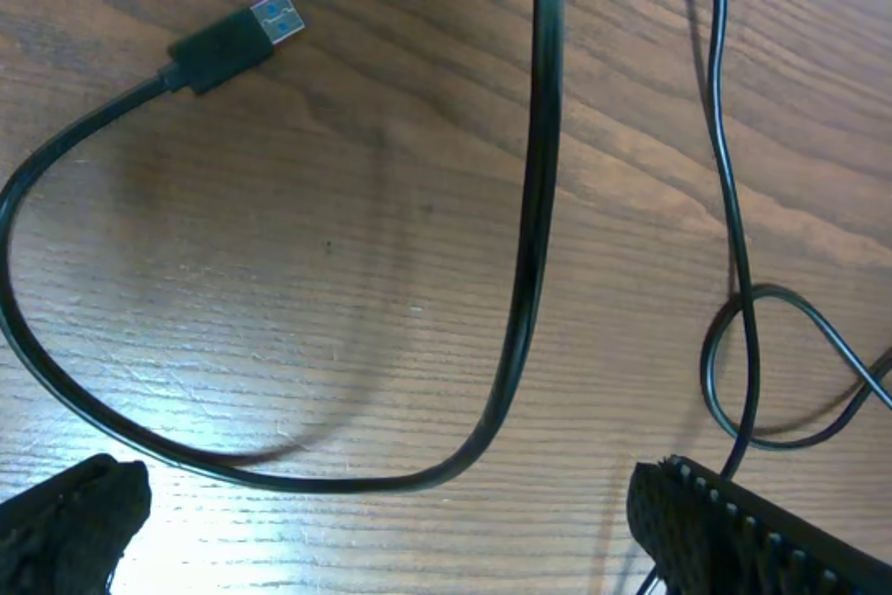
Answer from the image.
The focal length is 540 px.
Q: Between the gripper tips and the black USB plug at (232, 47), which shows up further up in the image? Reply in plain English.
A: In the image, the black USB plug at (232, 47) appears further up.
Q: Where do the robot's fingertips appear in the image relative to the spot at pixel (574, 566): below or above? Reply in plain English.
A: The robot's fingertips appear above the spot at pixel (574, 566) in the image.
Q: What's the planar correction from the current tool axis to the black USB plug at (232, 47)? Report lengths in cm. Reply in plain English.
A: Aligning the claw with the black USB plug at (232, 47) in the end effector's frame takes 4.7 centimetres left and 6.9 centimetres up.
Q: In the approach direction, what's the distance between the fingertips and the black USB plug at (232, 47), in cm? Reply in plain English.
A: To be level with the black USB plug at (232, 47), the gripper must still advance 10.4 centimetres.
